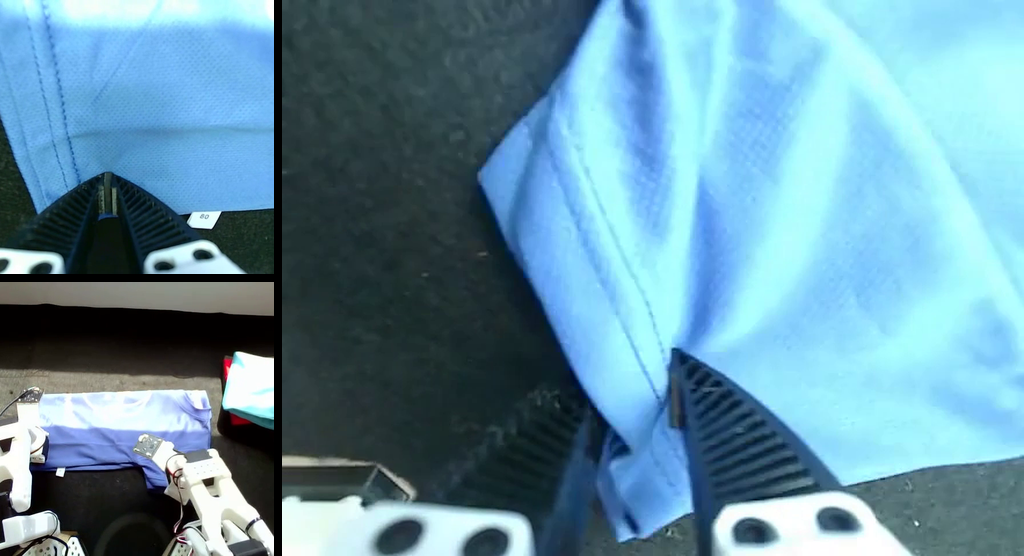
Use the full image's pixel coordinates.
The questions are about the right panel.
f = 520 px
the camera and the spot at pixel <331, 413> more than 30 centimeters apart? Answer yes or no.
No.
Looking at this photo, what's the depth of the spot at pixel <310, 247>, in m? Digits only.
0.109
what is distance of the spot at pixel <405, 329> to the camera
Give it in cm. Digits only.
12.0
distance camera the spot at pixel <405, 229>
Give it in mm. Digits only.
108
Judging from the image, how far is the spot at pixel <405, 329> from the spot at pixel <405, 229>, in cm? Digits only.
2.5
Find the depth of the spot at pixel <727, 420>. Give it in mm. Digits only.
100
